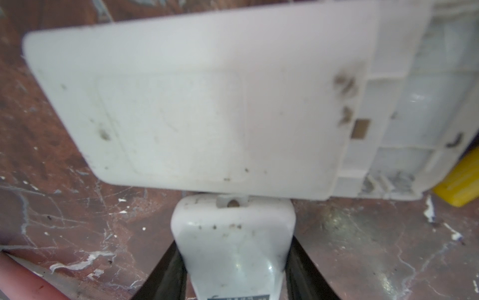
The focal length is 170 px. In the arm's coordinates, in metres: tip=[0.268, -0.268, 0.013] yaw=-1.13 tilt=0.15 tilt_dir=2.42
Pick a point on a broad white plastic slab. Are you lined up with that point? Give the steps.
Broad white plastic slab: at (233, 243)
Where the gripper would land: (237, 246)
Gap right in the picture ≈ 0.000 m
Gap up in the picture ≈ 0.019 m
Picture right, in the arm's axes = (cos(yaw), sin(yaw)) = (cos(-1.13), sin(-1.13)) = (0.427, -0.904)
Picture up, in the arm's axes = (-sin(yaw), cos(yaw)) = (0.904, 0.427)
Move = gap right * picture right + gap up * picture up = 0.000 * (0.427, -0.904) + 0.019 * (0.904, 0.427) = (0.017, 0.008) m
Goal = tip + move = (0.268, -0.268) + (0.017, 0.008) = (0.285, -0.260) m
Distance to move = sqrt(0.017^2 + 0.008^2) = 0.019 m
Lined up (within 0.02 m)? 0.019 < 0.02, so yes
